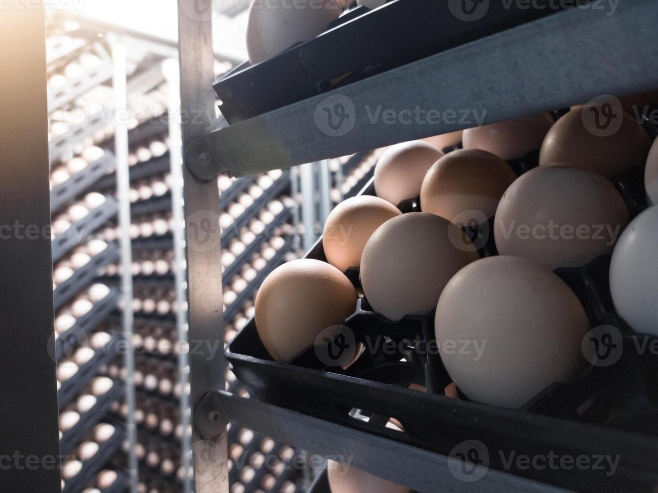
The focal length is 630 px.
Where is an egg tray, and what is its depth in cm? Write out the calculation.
Location: (84, 275)
Endpoints: (53, 303), (117, 245)
Size in the image = √((117 - 53)² + (303 - 245)²) = 86 px
Real size ≈ 21.5 cm
Distance from the camera = focal length · real size / size in the image = 630 · 21.5 / 86 = 157.5 cm
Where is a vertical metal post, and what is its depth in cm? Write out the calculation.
Location: (126, 240)
Endpoints: (113, 36), (133, 490)
Size in the image = √((133 - 113)² + (490 - 36)²) = 454 px
Real size ≈ 111.5 cm
Distance from the camera = focal length · real size / size in the image = 630 · 111.5 / 454 = 154.7 cm
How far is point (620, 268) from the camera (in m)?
0.636
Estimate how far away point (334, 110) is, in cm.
67.7
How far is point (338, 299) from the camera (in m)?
0.755
